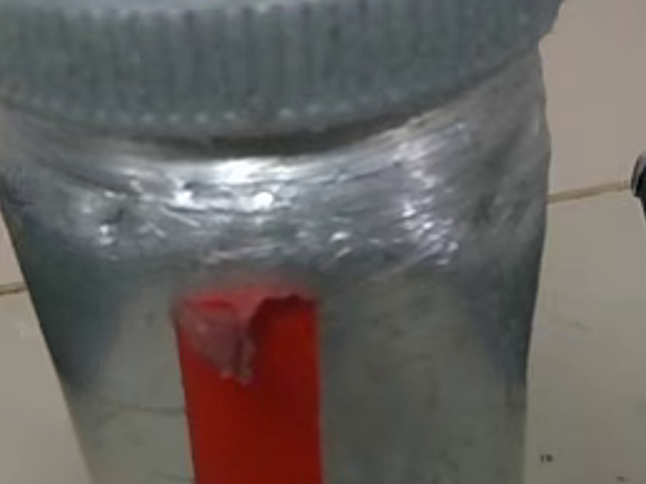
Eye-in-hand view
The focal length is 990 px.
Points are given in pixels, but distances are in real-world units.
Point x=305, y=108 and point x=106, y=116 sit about 1.3 centimetres from each other.
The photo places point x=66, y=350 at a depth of 8.1 centimetres.
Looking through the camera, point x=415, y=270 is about 7.3 centimetres away.
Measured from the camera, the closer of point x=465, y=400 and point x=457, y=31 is point x=457, y=31.
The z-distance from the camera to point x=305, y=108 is 6.0 centimetres.
